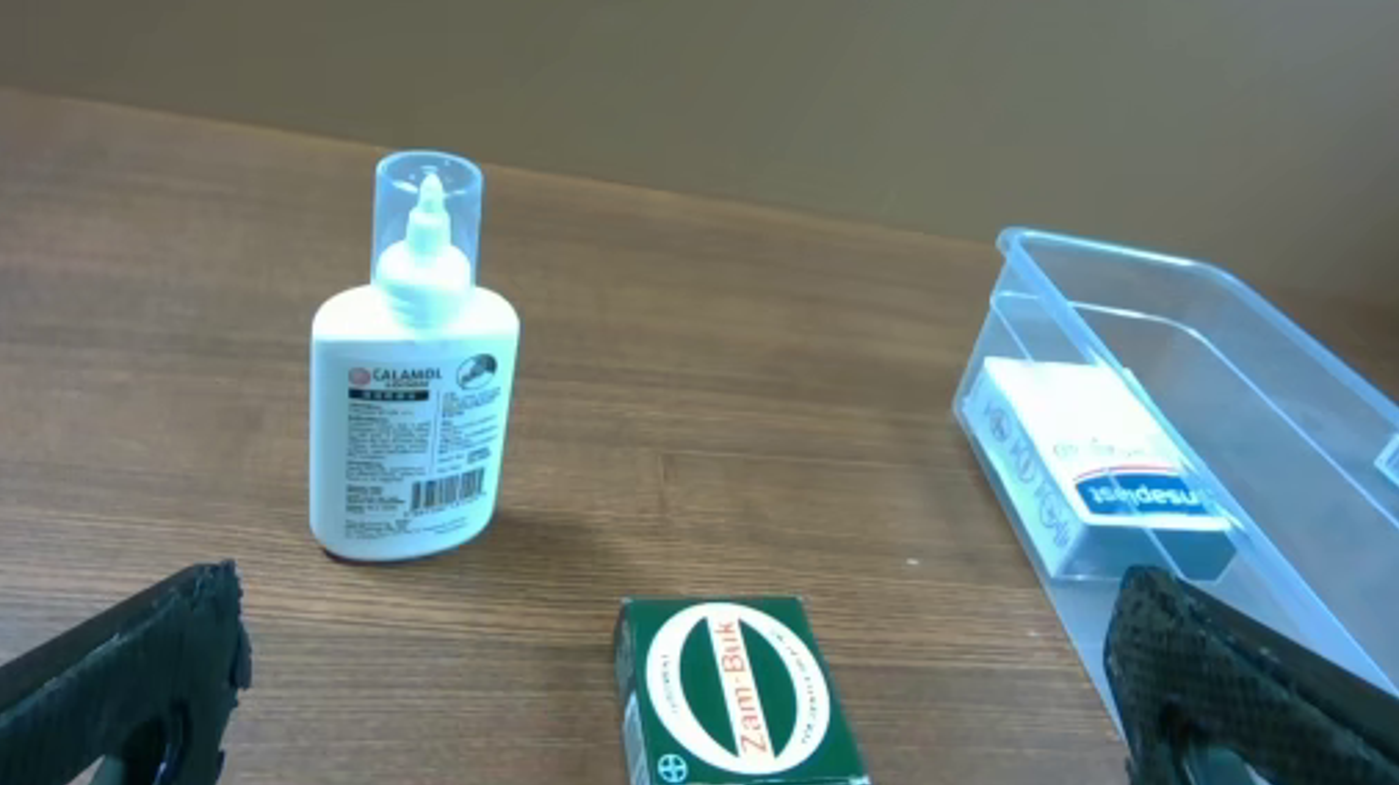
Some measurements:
- the bottle real width (millimeters): 60
- Euclidean distance the bottle at (418, 402) to the green box at (742, 692) (millimeters): 130
- the green box z-depth (millimeters): 263
- closest between the container and the bottle: bottle
